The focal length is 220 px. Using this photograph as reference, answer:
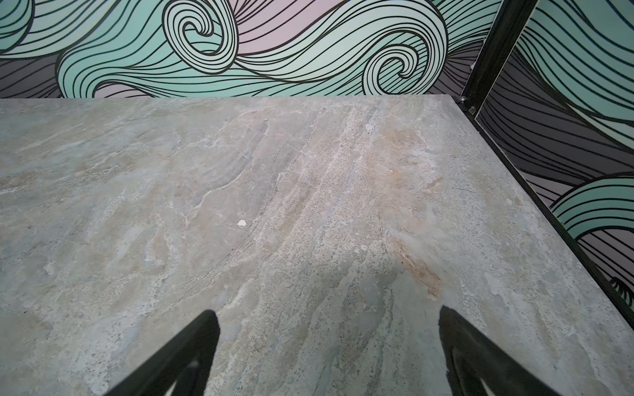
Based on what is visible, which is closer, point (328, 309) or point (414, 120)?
point (328, 309)

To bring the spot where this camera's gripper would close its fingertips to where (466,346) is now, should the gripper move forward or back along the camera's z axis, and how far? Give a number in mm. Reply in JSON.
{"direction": "back", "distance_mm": 21}

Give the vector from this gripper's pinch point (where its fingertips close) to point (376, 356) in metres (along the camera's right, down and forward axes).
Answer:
(0.036, 0.056, 0.062)

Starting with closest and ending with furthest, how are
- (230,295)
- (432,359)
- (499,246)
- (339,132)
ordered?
(432,359) < (230,295) < (499,246) < (339,132)

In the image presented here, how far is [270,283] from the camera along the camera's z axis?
18.7 centimetres

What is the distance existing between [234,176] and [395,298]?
211 millimetres

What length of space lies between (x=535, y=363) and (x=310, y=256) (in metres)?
0.176

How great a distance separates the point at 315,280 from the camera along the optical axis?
0.620ft

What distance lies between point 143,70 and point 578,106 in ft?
2.100

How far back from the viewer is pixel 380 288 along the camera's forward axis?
185mm

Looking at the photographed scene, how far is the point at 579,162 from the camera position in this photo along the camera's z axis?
26.8cm

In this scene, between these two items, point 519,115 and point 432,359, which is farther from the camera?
point 519,115

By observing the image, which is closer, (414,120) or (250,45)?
(414,120)

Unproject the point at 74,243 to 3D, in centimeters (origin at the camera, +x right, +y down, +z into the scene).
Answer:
(-23.6, 4.3, 20.8)

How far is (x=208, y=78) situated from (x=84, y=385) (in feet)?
1.326

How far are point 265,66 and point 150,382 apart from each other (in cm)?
42.3

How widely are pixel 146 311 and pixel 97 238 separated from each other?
99mm

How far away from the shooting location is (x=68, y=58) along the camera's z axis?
0.368 m

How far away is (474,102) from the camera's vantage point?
42.3 centimetres

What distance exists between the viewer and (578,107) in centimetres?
26.8

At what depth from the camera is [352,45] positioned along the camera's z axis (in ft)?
1.237

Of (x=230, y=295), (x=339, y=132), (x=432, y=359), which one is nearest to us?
(x=432, y=359)

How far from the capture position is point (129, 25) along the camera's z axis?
347 millimetres

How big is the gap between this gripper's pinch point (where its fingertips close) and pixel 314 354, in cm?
8.3

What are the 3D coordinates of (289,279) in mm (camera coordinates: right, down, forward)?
(-31, 68, 189)

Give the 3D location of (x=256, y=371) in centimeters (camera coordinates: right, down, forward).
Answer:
(-4.7, 11.2, 15.0)

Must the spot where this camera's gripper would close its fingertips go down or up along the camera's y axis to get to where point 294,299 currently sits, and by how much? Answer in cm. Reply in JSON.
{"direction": "down", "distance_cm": 2.9}
